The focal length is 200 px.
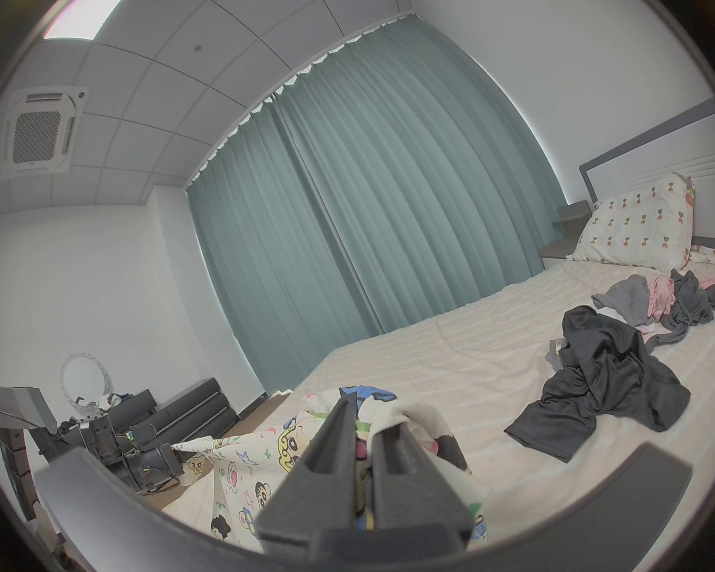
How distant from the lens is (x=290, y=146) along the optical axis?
5.091 ft

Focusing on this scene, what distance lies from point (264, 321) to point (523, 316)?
2.064 meters

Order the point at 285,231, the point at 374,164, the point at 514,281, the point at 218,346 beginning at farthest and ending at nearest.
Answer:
the point at 218,346, the point at 285,231, the point at 374,164, the point at 514,281

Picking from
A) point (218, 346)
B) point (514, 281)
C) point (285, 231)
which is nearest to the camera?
point (514, 281)

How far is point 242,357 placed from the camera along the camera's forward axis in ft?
6.913

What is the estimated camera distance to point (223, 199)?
1.890 metres

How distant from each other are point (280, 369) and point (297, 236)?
4.548 ft

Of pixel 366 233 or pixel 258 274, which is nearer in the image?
pixel 366 233

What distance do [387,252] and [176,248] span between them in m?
2.295

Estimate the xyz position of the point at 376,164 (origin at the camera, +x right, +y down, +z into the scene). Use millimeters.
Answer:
(142, -890, 1370)

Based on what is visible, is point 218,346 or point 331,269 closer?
point 331,269

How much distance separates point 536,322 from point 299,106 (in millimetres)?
2295

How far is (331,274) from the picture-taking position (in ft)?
5.341

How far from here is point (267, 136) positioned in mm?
1608

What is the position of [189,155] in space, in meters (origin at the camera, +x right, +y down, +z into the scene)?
(-1.940, -1.519, 1.697)

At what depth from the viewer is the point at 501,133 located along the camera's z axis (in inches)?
42.07

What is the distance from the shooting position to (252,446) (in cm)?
10.8

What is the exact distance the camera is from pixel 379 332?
1577 mm

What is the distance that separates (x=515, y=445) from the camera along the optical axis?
0.247 m

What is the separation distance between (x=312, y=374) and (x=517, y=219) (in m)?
1.713

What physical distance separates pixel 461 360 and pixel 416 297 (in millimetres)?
853

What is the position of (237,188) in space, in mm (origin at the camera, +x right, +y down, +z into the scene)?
(-1232, -1004, 1806)

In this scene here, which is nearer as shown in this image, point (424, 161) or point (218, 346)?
point (424, 161)
